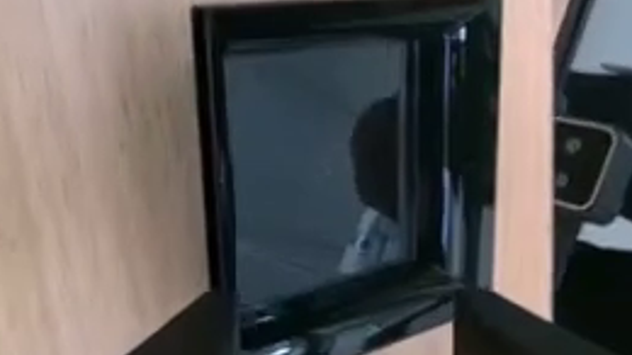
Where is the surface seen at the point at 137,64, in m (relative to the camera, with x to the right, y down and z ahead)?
(-0.028, -0.018, 0.123)

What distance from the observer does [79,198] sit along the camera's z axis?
120mm

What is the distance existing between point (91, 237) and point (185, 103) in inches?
1.04

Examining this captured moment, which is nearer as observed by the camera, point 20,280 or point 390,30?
point 20,280

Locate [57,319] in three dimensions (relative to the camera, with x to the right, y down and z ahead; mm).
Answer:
(-41, 22, 122)

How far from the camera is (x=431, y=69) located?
0.493 ft

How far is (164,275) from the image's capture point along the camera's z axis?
0.432 ft

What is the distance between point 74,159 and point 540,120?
113 millimetres

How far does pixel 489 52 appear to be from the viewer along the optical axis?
0.509 feet

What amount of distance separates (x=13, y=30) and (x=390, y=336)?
0.286ft

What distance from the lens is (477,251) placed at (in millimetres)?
162

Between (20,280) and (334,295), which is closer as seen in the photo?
(20,280)

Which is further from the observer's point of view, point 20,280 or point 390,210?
point 390,210

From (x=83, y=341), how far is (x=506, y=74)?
0.349ft

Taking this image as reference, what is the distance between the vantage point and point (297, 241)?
0.141 m

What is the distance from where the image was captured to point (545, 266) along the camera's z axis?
198 mm

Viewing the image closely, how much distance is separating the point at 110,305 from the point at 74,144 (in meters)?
0.027

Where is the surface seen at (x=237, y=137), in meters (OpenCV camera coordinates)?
(-0.013, -0.007, 0.131)

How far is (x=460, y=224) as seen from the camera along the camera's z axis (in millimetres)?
160

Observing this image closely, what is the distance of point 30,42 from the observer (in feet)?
0.371
